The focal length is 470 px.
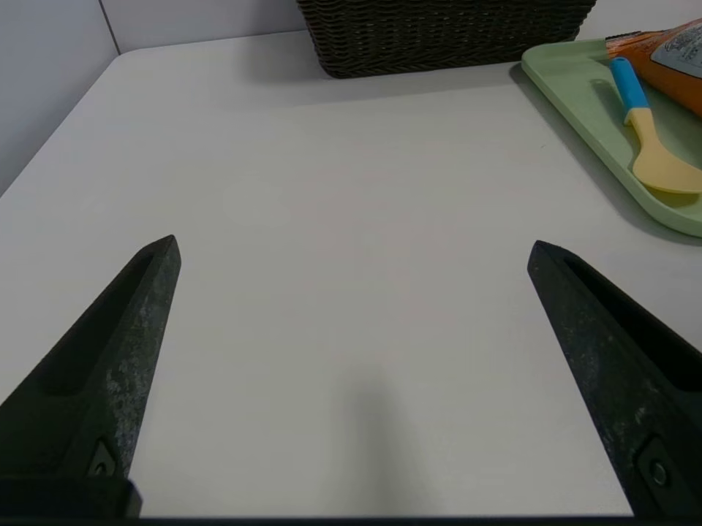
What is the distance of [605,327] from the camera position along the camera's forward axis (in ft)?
0.307

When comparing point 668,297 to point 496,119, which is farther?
point 496,119

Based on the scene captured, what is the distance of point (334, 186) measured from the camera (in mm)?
315

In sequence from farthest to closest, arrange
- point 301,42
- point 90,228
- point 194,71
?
point 301,42, point 194,71, point 90,228

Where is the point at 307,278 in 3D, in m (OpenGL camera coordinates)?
(-0.024, -0.008, -0.254)

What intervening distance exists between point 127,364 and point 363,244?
0.643ft

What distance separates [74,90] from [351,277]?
41.3cm

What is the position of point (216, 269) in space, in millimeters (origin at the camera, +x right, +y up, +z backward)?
(-76, -4, -262)

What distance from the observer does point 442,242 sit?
0.269 metres

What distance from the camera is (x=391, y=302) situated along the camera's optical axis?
23.9cm

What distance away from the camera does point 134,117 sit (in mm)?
419

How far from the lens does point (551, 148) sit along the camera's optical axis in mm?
335

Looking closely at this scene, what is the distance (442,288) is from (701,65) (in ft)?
0.816

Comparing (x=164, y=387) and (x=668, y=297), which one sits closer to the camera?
(x=164, y=387)

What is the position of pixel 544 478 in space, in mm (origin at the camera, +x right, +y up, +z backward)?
(69, -78, -174)

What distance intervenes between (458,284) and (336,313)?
6.5 centimetres

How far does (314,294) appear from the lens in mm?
245

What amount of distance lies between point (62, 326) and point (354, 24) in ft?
1.074

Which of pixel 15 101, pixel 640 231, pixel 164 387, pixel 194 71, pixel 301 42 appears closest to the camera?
pixel 164 387

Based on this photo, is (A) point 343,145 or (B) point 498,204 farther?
(A) point 343,145

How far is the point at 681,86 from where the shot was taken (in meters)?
0.347

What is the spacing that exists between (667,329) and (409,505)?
0.114 metres

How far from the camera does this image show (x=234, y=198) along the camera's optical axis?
1.029 feet
